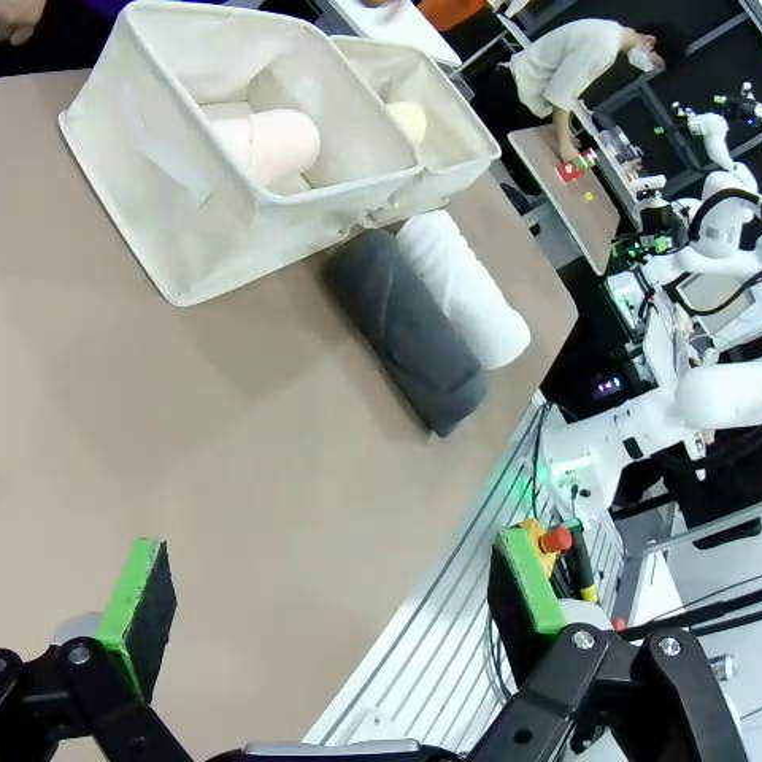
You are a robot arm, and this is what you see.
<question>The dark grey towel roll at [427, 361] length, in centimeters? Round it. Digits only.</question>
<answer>21</answer>
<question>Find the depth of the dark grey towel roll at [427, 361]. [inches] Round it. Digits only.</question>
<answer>22</answer>
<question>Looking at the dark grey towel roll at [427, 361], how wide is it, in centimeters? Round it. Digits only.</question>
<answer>8</answer>
